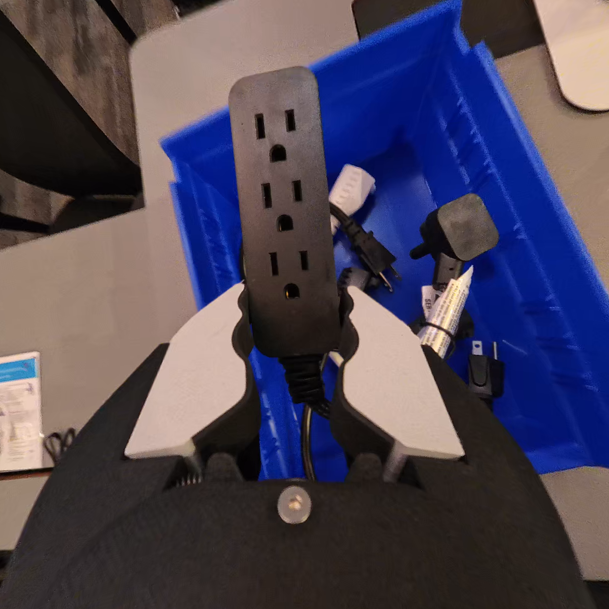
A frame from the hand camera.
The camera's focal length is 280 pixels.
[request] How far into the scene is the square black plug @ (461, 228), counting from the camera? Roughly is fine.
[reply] about 15 centimetres
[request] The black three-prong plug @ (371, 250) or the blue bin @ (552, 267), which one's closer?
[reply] the blue bin
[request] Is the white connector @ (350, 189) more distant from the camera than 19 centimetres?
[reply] yes
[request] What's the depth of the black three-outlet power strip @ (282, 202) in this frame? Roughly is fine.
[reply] about 12 centimetres
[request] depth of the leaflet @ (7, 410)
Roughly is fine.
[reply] about 67 centimetres
